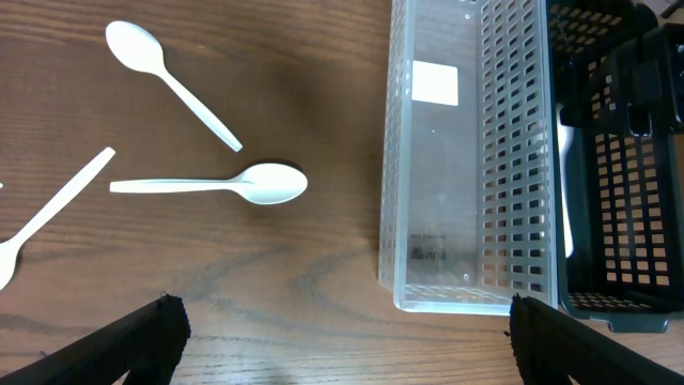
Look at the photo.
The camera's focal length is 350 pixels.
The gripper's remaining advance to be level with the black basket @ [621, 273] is 197 millimetres.
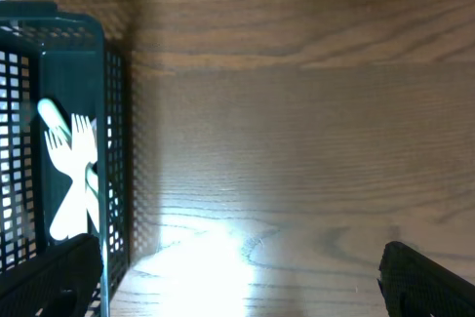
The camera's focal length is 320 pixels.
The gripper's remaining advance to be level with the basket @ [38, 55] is 290 millimetres.
